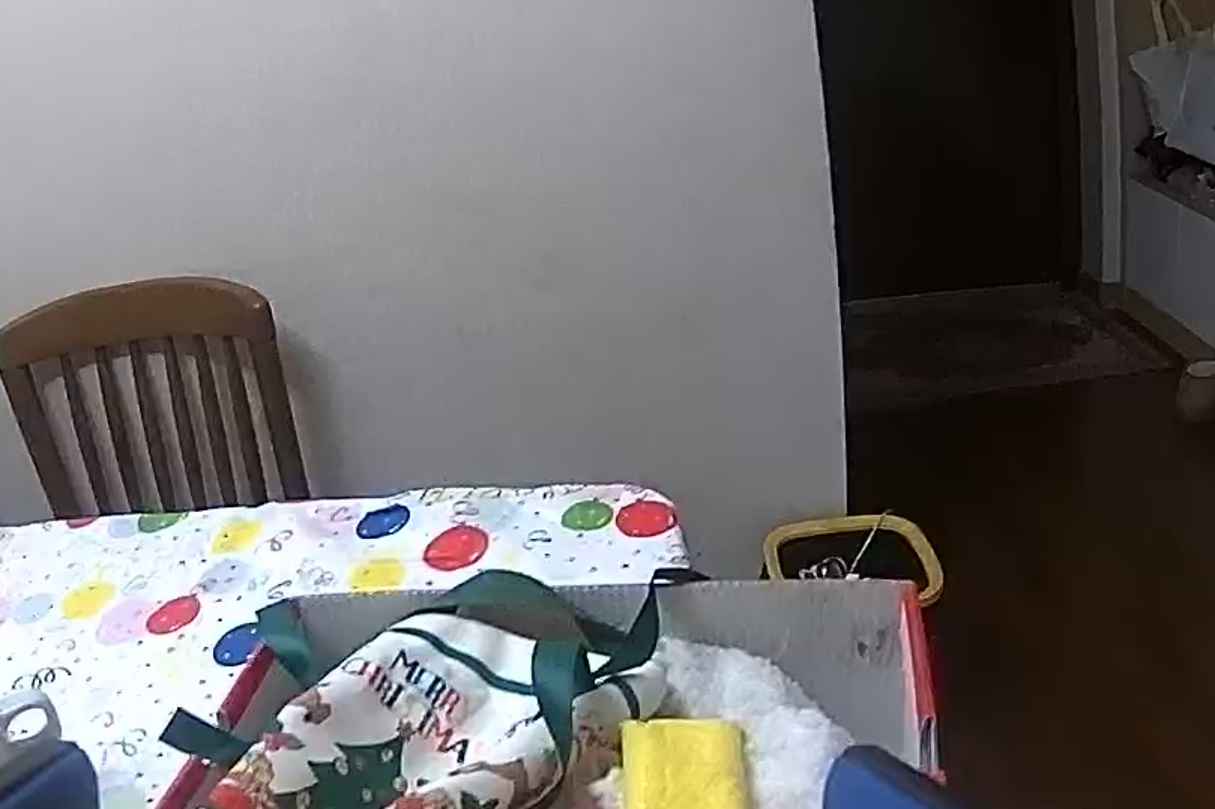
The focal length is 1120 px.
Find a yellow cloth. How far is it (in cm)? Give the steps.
Pixel: (685, 781)
Edges: (624, 802), (748, 802)
Size in pixels = 748 - 624 = 124 px
Actual size: about 3.8 cm
Distance from the camera = focal length * actual size / size in pixels = 1120 * 3.8 / 124 = 34.3 cm
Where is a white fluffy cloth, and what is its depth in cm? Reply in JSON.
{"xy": [786, 740], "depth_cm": 34.3}
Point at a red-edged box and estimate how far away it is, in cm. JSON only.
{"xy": [844, 638], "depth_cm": 43.4}
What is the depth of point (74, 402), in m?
1.484
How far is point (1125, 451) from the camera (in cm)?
201.9
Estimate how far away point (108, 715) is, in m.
0.612
